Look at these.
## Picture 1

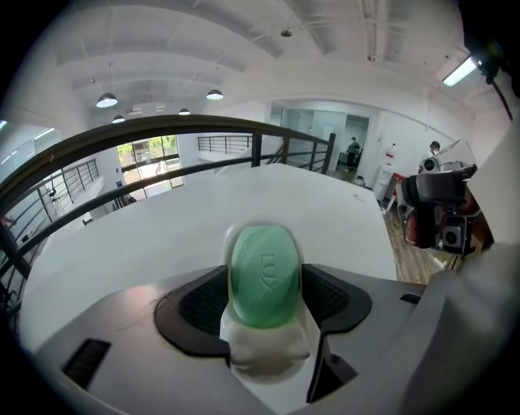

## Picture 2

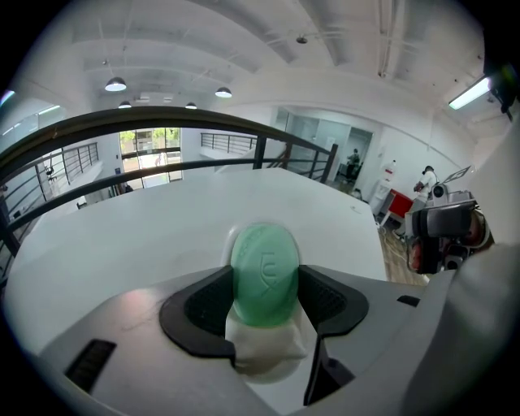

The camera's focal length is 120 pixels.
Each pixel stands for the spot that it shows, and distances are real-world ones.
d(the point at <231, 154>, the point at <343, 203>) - 19.9 feet
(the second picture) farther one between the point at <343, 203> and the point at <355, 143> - the point at <355, 143>
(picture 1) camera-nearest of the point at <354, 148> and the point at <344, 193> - the point at <344, 193>
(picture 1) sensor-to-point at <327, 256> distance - 0.7 feet
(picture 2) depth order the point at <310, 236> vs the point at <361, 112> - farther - the point at <361, 112>
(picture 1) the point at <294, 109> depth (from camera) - 16.1 feet
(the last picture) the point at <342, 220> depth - 1.2 feet
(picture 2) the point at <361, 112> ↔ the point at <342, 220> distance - 12.8 feet
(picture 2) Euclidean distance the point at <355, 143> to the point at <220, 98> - 22.5 feet
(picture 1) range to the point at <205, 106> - 16.8 feet
